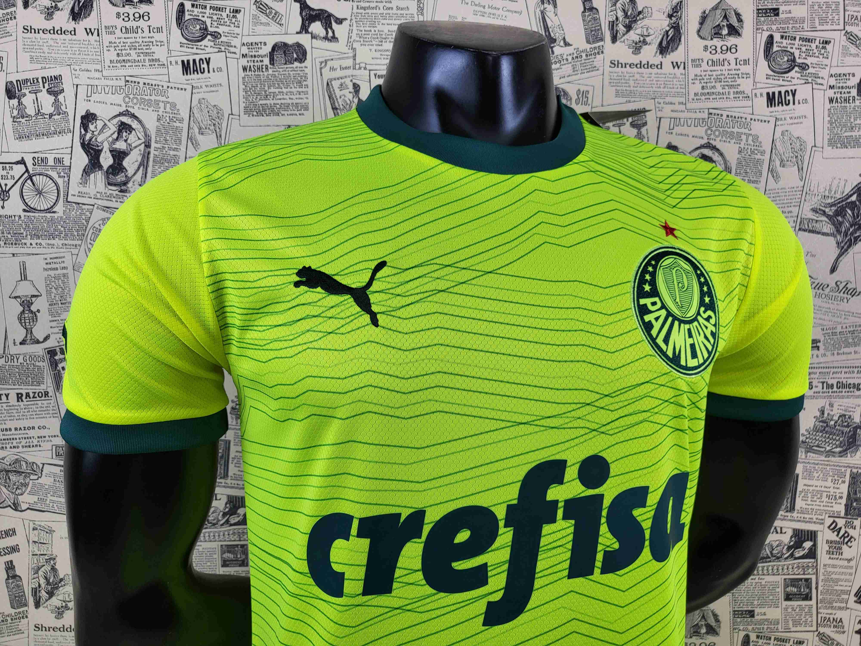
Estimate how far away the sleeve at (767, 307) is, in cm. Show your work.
Endpoints: (759, 191), (727, 418)
True size ≈ 19.9 cm
Apparent size = √((759 - 727)² + (418 - 191)²) = 229 px
Focal length ≈ 650 px
Depth = focal length · true size / apparent size = 650 · 19.9 / 229 = 56.5 cm
